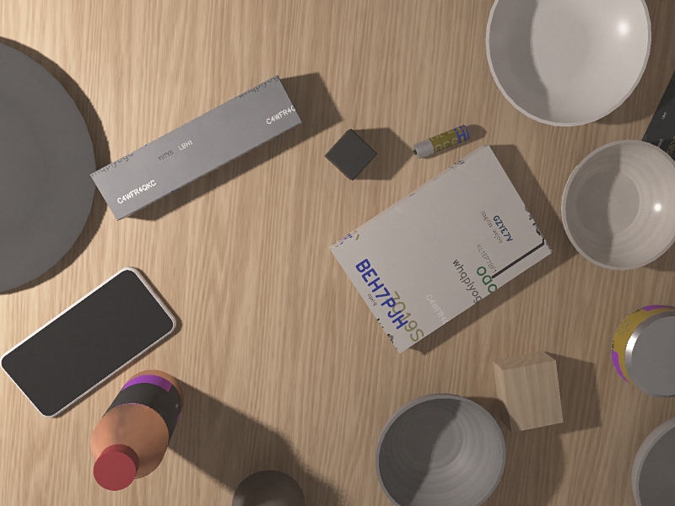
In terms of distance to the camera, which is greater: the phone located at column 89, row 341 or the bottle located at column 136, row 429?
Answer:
The phone.
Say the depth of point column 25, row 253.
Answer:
58.4 centimetres.
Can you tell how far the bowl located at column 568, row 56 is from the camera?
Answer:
60.8 centimetres.
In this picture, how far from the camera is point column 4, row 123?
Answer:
57.4 centimetres.
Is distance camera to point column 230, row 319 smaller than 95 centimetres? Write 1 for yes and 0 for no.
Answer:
1
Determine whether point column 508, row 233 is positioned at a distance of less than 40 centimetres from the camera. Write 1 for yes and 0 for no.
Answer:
0
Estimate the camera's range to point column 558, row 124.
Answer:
58.4 centimetres.
